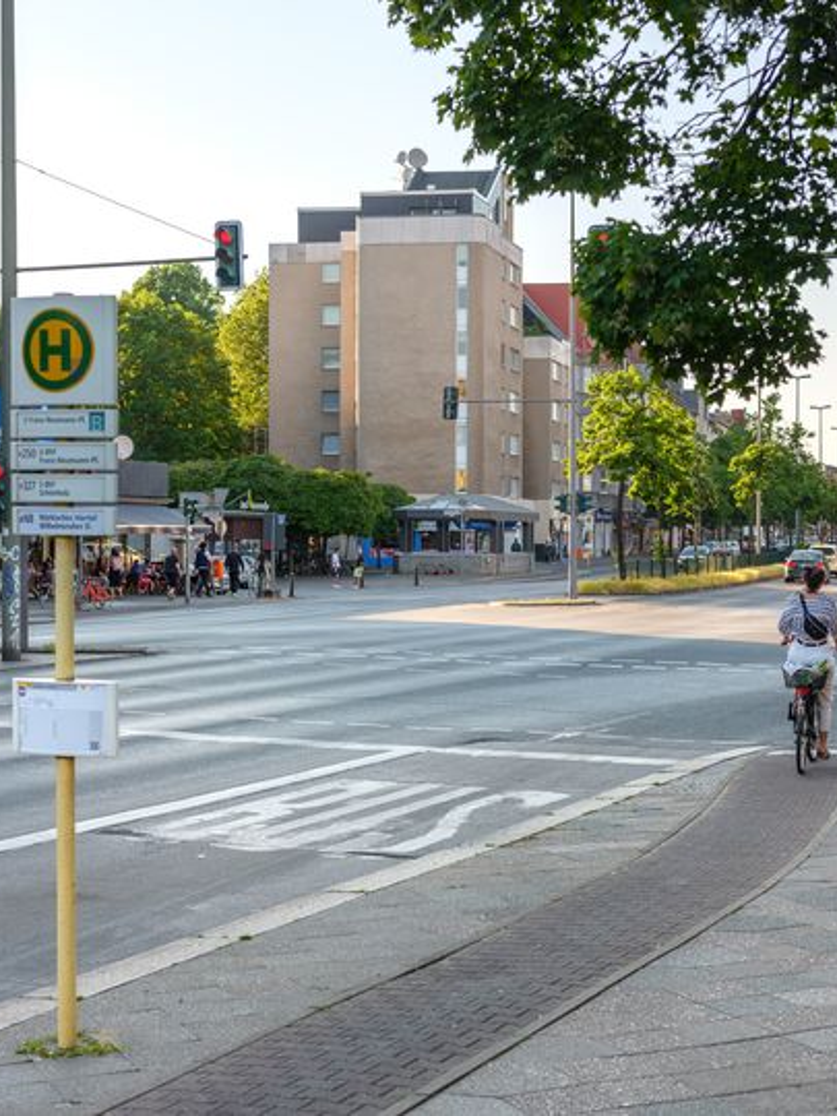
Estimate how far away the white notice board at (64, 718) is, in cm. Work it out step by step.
Edges: (11, 717), (118, 717)
Actual size ≈ 38.9 cm
Size in pixels = 118 - 11 = 107 px
Focal length ≈ 1690 px
Depth = focal length × actual size / size in pixels = 1690 × 38.9 / 107 = 614.4 cm
